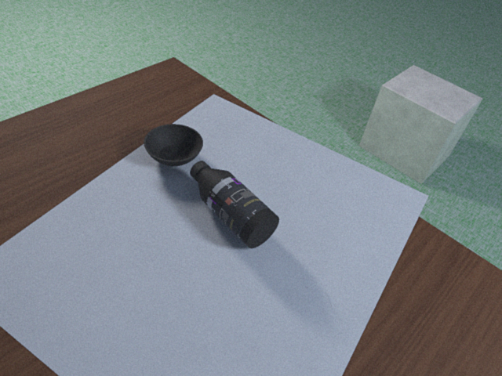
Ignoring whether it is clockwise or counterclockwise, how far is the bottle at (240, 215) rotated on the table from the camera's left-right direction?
approximately 49 degrees
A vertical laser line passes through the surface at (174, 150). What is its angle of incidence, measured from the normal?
approximately 0 degrees
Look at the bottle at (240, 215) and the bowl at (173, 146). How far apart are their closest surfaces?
approximately 24 mm
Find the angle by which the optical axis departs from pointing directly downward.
approximately 45 degrees
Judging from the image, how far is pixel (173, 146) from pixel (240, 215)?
approximately 218 mm
